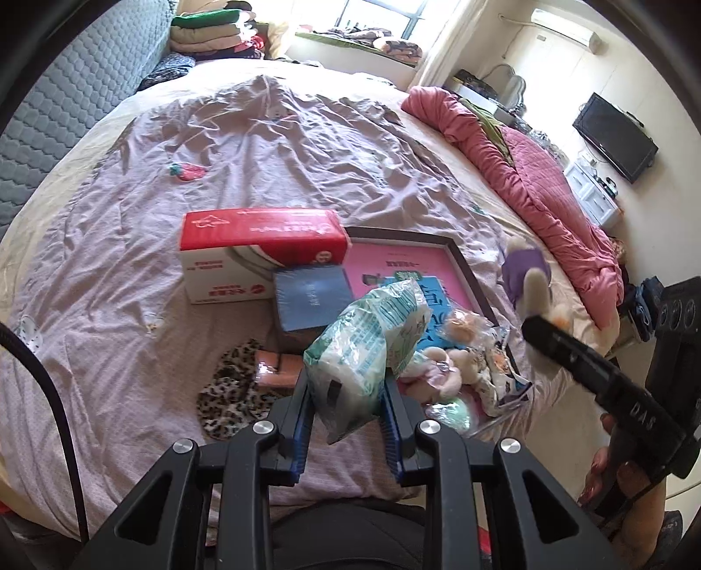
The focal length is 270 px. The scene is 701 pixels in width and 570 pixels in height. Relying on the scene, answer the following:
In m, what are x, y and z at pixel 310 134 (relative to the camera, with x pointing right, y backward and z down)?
(-0.089, -0.544, -0.409)

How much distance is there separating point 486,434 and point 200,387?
1.196 ft

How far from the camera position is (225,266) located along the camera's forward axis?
9.51 inches

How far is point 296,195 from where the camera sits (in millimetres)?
421

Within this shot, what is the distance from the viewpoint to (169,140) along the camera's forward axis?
0.397m

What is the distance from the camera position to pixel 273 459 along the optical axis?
6.8 centimetres

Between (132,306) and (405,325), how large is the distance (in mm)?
295

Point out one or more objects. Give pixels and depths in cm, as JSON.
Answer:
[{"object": "lilac bedsheet", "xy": [262, 153], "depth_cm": 44.1}, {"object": "tissue pack", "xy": [366, 350], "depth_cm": 9.8}]

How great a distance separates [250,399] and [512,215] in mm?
900

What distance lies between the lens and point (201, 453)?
0.066 m

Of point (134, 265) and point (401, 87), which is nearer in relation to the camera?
point (134, 265)

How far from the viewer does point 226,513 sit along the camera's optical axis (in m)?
0.043

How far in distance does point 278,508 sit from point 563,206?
1138 millimetres

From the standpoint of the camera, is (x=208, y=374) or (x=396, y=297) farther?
(x=208, y=374)

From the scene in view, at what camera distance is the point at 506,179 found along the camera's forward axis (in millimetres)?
764

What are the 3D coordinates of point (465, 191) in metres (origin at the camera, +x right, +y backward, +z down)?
(0.329, -0.651, -0.320)

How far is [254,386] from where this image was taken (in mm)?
232

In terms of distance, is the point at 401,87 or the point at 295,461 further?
the point at 401,87
